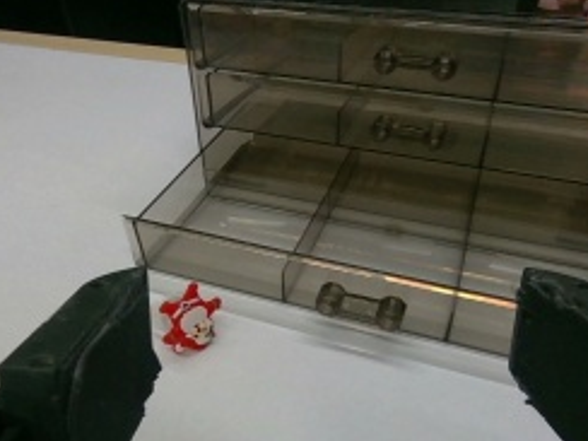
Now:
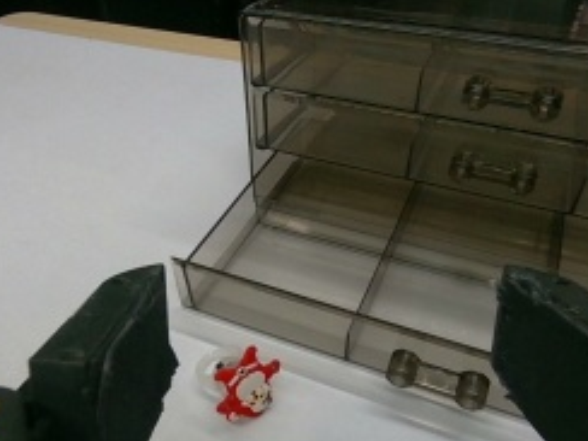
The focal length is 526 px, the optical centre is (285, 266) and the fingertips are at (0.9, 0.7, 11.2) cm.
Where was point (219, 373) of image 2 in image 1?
[163, 306]
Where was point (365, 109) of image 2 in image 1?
[293, 82]
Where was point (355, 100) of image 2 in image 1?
[285, 74]
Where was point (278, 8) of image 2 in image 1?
out of view
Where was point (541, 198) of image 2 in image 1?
[451, 154]
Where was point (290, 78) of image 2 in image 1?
[230, 58]
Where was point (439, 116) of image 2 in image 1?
[359, 84]
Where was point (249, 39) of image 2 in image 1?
[190, 25]
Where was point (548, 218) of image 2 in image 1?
[465, 175]
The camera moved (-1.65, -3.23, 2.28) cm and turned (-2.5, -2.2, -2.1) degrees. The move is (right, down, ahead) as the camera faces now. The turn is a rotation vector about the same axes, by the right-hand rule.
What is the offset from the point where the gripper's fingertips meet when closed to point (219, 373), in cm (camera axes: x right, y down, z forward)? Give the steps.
Match in image 1: (163, 306)
Lens distortion: small
With the camera's turn undone = (163, 306) rotated by (2.5, 2.2, 2.1) degrees = (183, 279)
Disparity in y = 279 - 373 = -94 px
Pixels from centre = 279 - 266 = 13 px
Depth = (focal length · move down - pixels from centre · move ahead) / disparity = (526 · (-3.23) - 13 · 2.28) / (-94) = (-1698.98 - 29.64) / (-94) = -1728.62 / (-94) = 18.4 cm
Right of the camera = (x - centre x) · depth / focal length = (219 - 285) · 18.4 / 526 = -2.3 cm
Down from the camera = (y - centre y) · depth / focal length = (373 - 266) · 18.4 / 526 = 3.7 cm
Offset = (right, down, depth) - fingertips = (-2.3, 3.7, 18.4) - (0.9, 0.7, 11.2) = (-3.2, 3.0, 7.2) cm
Is that point where the fingertips would close? no
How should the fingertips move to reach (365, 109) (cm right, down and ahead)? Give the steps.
Match in image 1: (293, 82)
Lens distortion: small
With the camera's turn undone = (293, 82) rotated by (2.5, 2.2, 2.1) degrees = (321, 56)
Disparity in y = 56 - 109 = -53 px
Pixels from centre = 56 - 266 = -210 px
Depth = (focal length · move down - pixels from centre · move ahead) / disparity = (526 · (-3.23) - (-210) · 2.28) / (-53) = (-1698.98 - (-478.8)) / (-53) = -1220.18 / (-53) = 23.0 cm
Right of the camera = (x - centre x) · depth / focal length = (365 - 285) · 23.0 / 526 = 3.5 cm
Down from the camera = (y - centre y) · depth / focal length = (109 - 266) · 23.0 / 526 = -6.9 cm
Offset = (right, down, depth) - fingertips = (3.5, -6.9, 23.0) - (0.9, 0.7, 11.2) = (2.6, -7.6, 11.8) cm
Is that point where the fingertips would close? no
